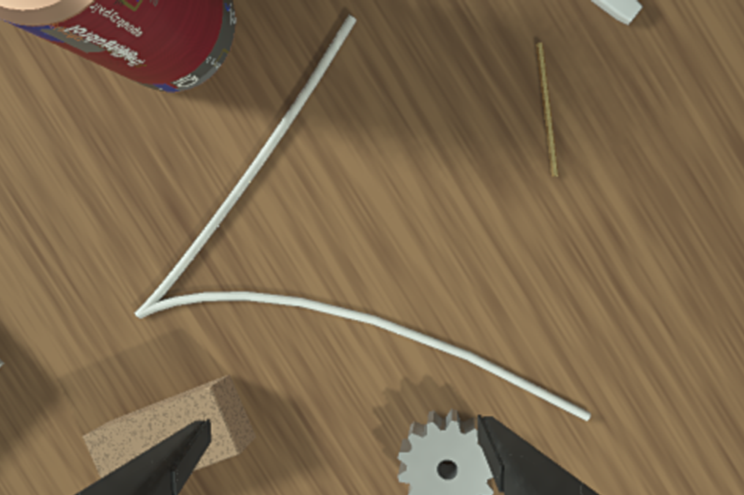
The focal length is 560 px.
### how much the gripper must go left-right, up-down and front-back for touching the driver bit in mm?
98 right; 112 up; 134 forward

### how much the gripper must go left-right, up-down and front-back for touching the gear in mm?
46 right; 80 down; 110 forward

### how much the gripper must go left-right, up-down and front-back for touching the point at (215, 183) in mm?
80 left; 74 up; 159 forward

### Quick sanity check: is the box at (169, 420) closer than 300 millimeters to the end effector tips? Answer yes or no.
Yes.

